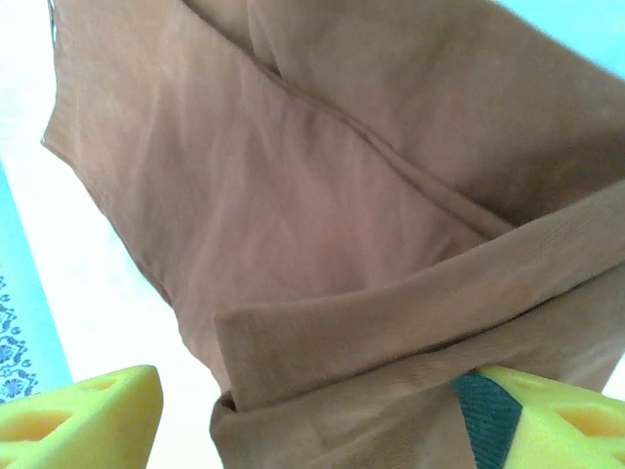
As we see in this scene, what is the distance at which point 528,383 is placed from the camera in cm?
7.8

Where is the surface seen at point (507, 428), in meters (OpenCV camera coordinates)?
(0.038, 0.037, 0.075)

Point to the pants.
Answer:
[391,323]

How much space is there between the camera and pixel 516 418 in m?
0.071

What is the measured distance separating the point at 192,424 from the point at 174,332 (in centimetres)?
9.9

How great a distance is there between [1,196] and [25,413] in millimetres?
777

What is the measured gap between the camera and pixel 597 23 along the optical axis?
0.131 metres

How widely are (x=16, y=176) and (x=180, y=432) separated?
0.504 metres

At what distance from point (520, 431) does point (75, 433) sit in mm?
78

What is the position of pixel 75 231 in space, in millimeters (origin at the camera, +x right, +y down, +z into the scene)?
(-305, -10, 490)

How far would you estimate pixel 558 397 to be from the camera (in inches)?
2.84

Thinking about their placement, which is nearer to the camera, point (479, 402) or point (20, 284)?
point (479, 402)

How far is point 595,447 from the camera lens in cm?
5.8

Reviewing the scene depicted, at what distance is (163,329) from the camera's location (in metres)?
0.383

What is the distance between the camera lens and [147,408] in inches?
3.43

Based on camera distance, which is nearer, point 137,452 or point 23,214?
point 137,452

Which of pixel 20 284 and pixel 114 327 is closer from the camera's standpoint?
pixel 114 327

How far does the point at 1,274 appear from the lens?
2.176 ft
